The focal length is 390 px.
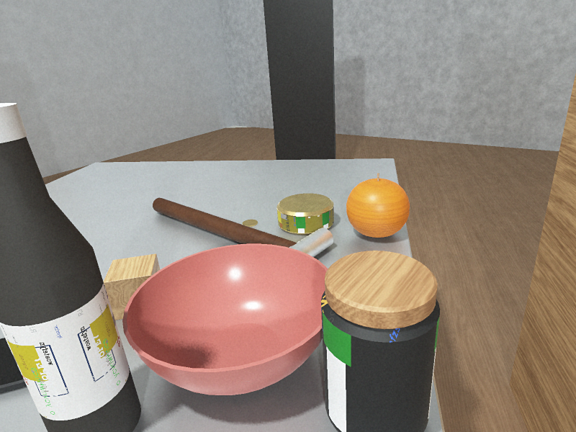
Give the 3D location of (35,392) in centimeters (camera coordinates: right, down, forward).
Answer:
(-15.7, 10.9, 24.2)

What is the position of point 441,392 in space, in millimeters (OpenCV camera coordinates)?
(426, 490, 1079)

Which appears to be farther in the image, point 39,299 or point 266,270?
point 266,270

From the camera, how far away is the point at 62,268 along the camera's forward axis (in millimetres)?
221

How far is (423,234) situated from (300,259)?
1.706 m

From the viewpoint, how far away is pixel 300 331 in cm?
35.2

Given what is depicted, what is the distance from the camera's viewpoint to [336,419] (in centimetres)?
26.3

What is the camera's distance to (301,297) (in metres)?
0.374

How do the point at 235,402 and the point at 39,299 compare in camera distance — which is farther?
the point at 235,402

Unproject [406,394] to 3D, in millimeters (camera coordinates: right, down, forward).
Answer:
(71, 107, 234)

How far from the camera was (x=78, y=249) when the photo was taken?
9.13 inches

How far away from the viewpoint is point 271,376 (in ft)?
0.869

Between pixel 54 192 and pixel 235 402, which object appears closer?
pixel 235 402

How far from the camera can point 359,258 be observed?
0.263 m

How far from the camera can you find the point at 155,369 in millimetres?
266

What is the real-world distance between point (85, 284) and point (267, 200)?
47.4cm

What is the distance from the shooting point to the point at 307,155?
2.530m

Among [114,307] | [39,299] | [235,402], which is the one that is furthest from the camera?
[114,307]

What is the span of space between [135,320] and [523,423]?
1067mm

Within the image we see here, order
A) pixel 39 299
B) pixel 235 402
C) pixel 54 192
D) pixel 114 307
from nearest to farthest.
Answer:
pixel 39 299, pixel 235 402, pixel 114 307, pixel 54 192

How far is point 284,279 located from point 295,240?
0.159 meters

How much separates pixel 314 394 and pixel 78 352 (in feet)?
0.562

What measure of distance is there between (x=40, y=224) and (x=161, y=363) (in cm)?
11.4
